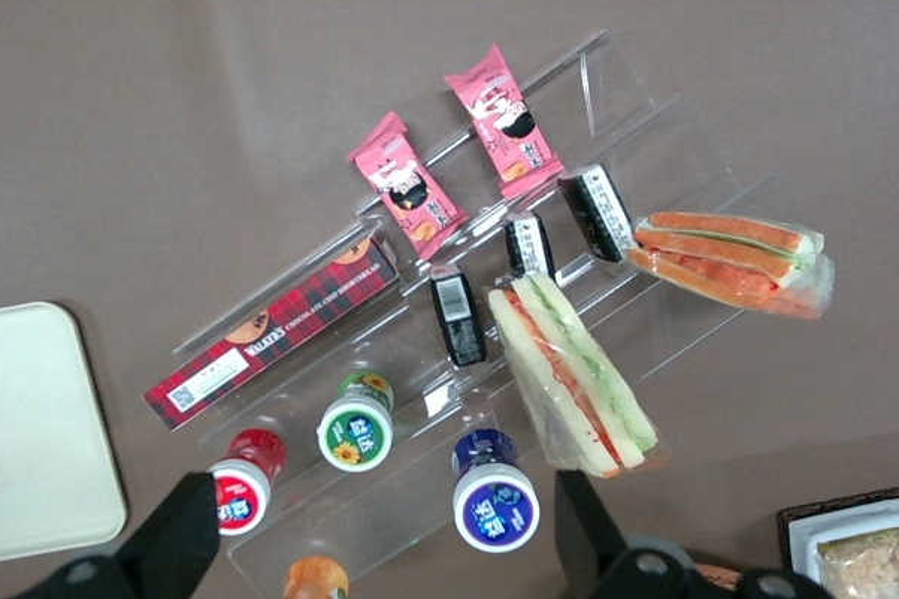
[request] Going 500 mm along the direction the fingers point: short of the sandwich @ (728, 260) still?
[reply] Nope
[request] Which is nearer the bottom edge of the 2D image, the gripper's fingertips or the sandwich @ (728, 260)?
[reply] The gripper's fingertips
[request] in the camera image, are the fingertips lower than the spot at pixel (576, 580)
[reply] Nope
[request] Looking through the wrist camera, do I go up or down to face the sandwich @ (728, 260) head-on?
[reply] Up
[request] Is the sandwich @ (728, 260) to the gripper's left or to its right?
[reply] Right
